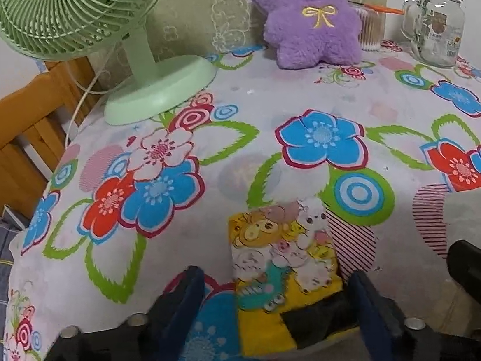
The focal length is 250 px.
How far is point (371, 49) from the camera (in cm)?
33.5
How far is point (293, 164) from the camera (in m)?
0.19
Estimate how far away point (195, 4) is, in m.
0.30
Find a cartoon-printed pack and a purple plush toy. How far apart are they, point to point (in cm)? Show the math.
Cartoon-printed pack: pixel (286, 276), depth ≈ 10.9 cm
Purple plush toy: pixel (311, 25), depth ≈ 25.1 cm
Gap across the image ≈ 25.4 cm
Depth gap = 25.1 − 10.9 = 14.2 cm
Total distance = √(gap across the image² + depth gap²) = √(25.4² + 14.2²) = 29.1 cm
